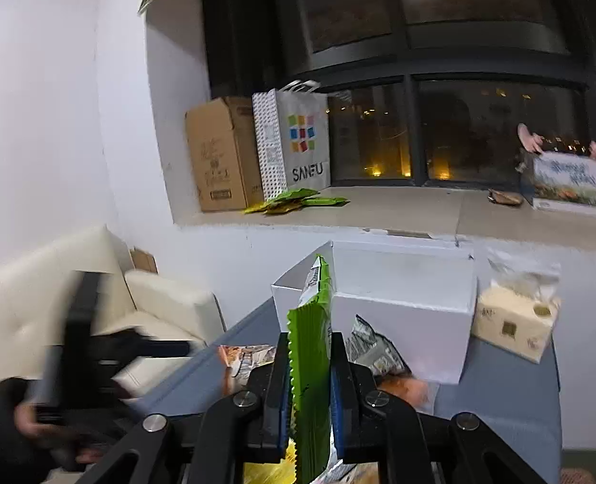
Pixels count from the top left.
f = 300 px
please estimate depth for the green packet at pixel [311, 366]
around 8.8 centimetres
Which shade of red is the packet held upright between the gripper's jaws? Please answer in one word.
Green
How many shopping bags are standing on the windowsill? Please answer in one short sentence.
There is one shopping bag standing on the windowsill.
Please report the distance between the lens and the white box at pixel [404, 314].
around 33.3 centimetres
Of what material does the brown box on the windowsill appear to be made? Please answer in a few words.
Brown corrugated cardboard
